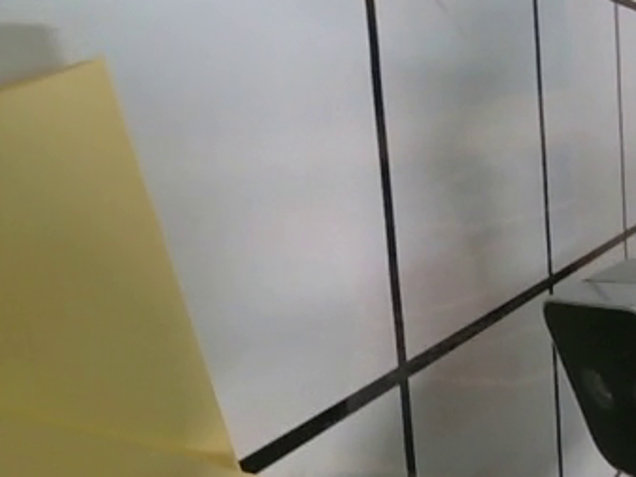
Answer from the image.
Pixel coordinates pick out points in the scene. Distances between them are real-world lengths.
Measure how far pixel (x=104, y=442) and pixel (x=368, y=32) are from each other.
0.097m

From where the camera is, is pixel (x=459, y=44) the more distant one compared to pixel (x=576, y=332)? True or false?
True

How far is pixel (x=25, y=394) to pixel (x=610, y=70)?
0.282m

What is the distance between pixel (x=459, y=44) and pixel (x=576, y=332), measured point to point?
0.080m

